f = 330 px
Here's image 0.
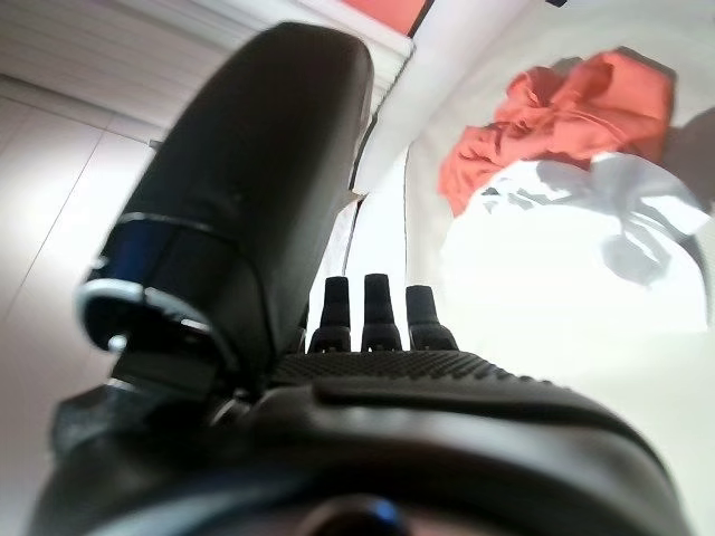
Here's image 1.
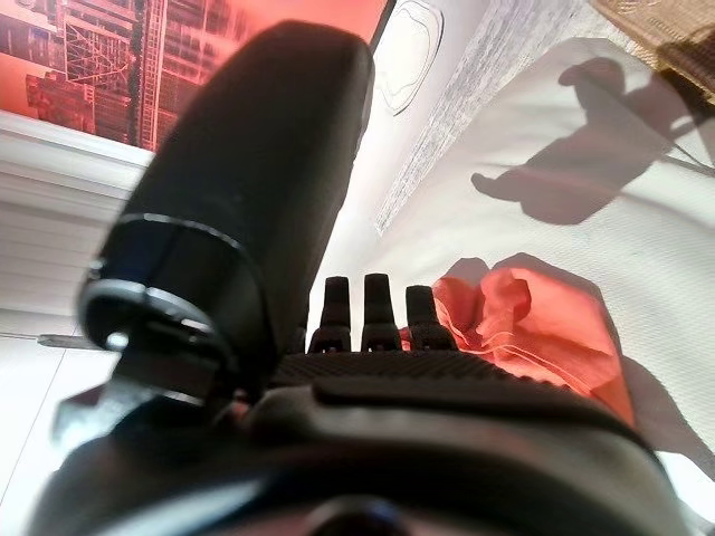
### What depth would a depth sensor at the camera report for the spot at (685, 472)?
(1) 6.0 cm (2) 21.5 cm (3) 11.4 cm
(2) 21.5 cm

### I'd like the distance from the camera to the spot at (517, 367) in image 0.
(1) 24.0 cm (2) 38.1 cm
(2) 38.1 cm

